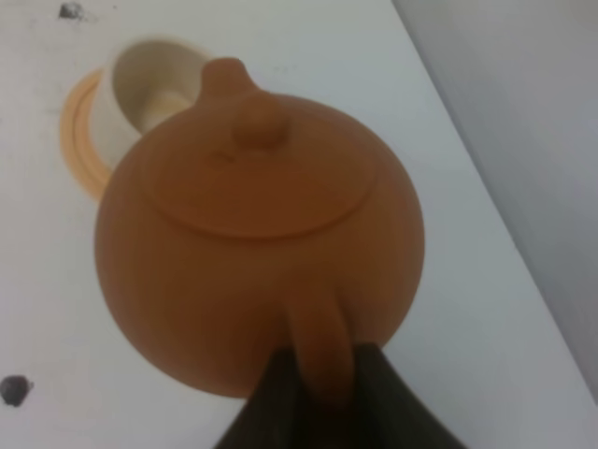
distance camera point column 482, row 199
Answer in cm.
Along the camera's viewing axis, point column 482, row 199 is 36.2 centimeters out.
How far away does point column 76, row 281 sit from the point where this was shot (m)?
The distance between the lens and point column 76, row 281 is 0.221 meters.
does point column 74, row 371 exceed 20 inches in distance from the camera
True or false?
False.
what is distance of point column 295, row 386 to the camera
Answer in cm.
The camera is separated from point column 295, row 386 by 9.7 centimeters.
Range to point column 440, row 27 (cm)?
The estimated depth of point column 440, row 27 from the camera is 38.2 centimeters.
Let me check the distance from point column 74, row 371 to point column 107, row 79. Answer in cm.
The distance from point column 74, row 371 to point column 107, row 79 is 10.7 centimeters.
